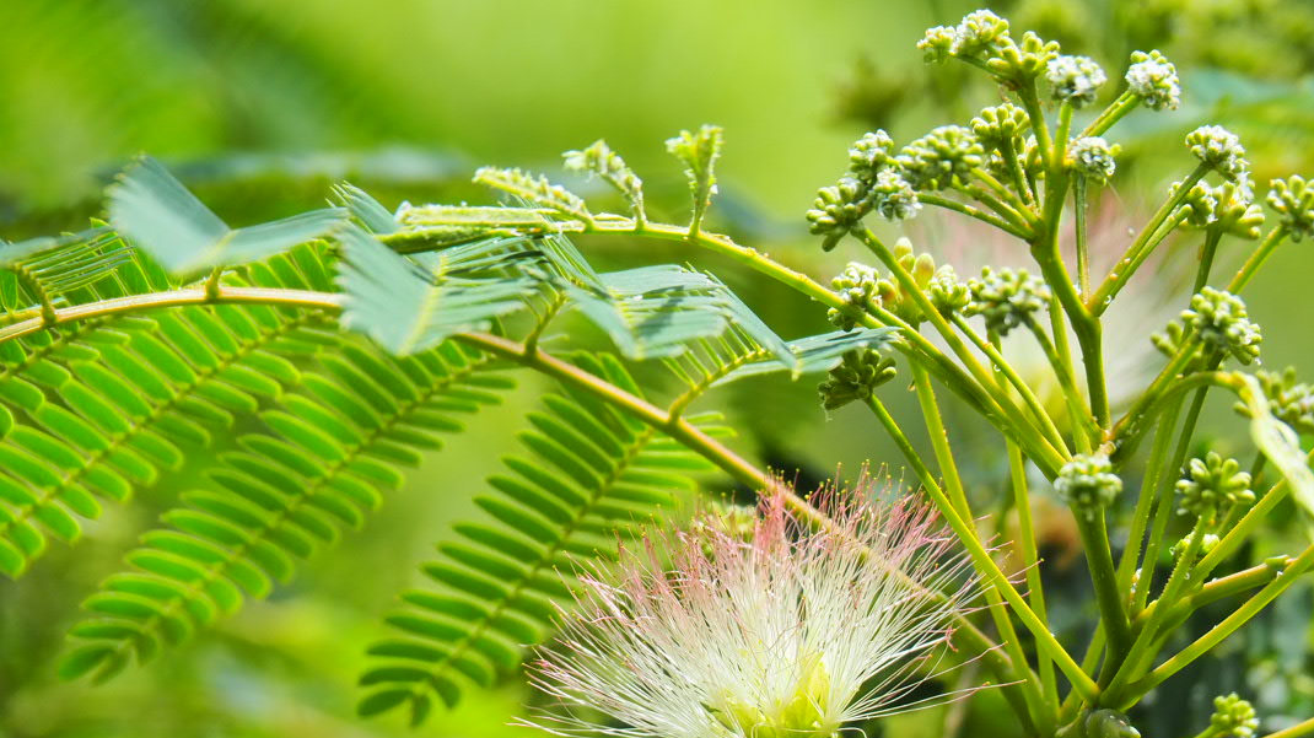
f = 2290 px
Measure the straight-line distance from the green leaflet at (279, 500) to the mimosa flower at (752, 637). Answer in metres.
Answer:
0.071 meters.
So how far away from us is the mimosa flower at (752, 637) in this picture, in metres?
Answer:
0.265 meters.
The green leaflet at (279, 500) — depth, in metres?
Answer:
0.297 meters.
